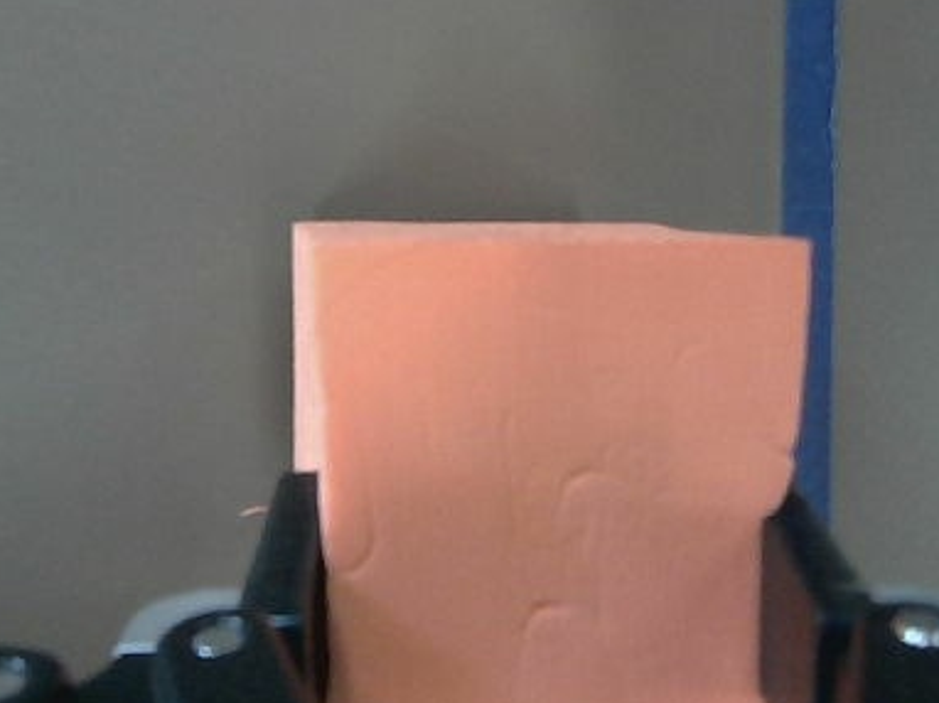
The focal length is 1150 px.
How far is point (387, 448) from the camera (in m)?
0.13
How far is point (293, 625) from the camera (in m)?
0.12
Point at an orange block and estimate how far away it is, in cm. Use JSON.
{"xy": [549, 411], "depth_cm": 13.4}
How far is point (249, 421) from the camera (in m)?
0.20
